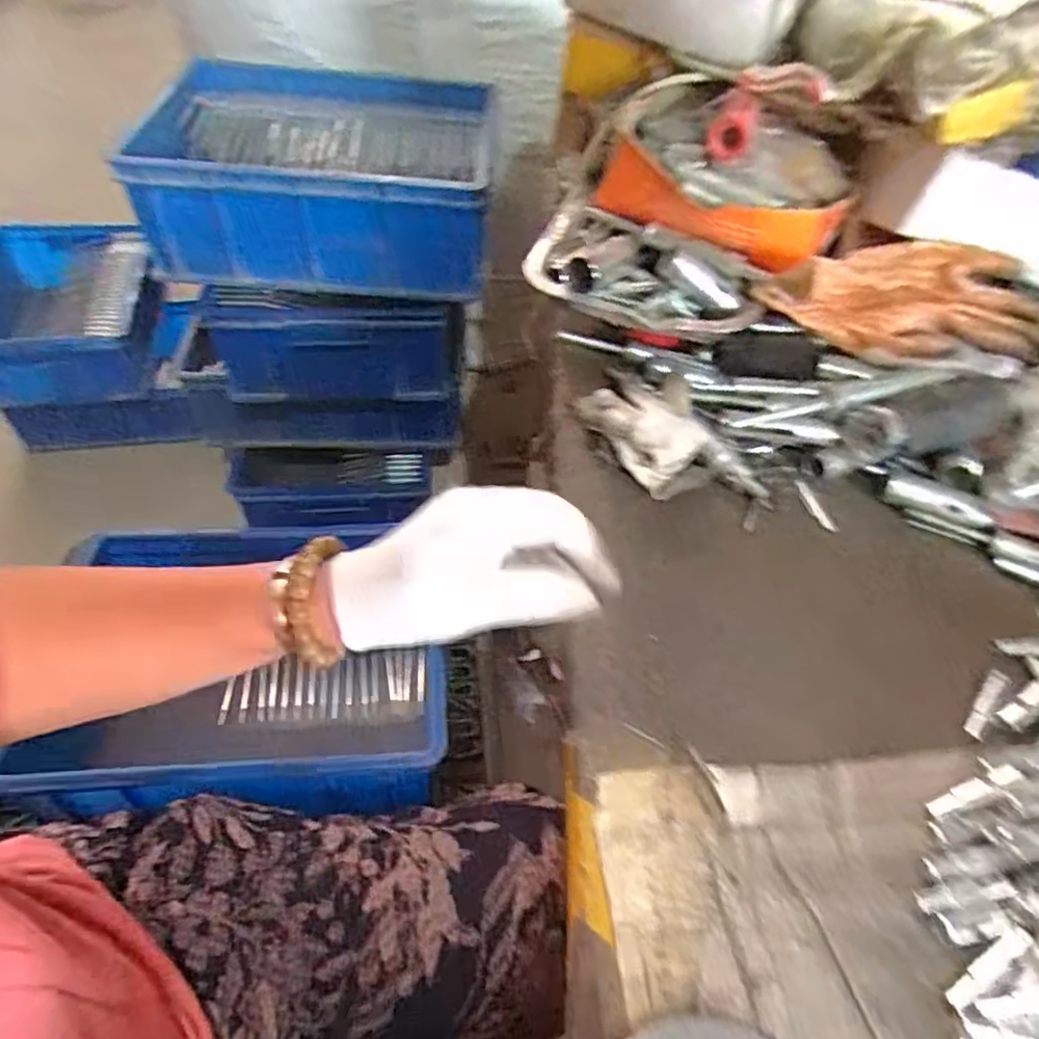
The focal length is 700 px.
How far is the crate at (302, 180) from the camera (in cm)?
89.9
